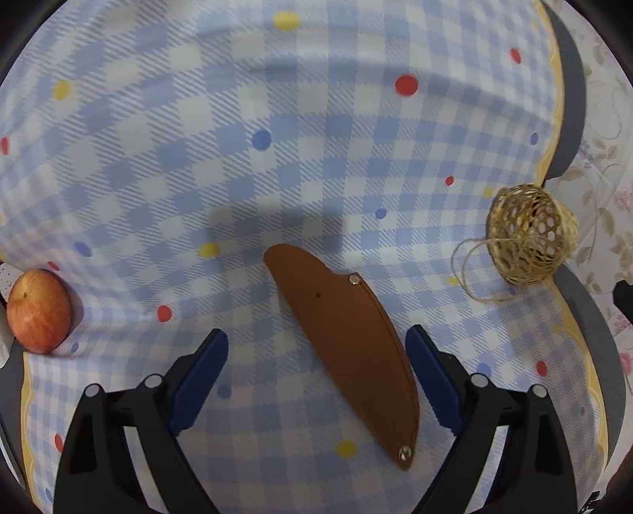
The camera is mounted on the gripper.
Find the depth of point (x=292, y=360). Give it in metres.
approx. 0.131 metres
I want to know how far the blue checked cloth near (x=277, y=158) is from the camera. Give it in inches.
approx. 4.9 inches
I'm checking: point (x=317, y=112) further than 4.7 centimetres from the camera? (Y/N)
Y
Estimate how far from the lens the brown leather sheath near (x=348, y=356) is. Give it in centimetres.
approx. 12.1 centimetres
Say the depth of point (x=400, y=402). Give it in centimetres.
approx. 10.4 centimetres
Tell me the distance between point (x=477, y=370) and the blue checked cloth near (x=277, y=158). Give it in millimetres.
approx. 185 millimetres
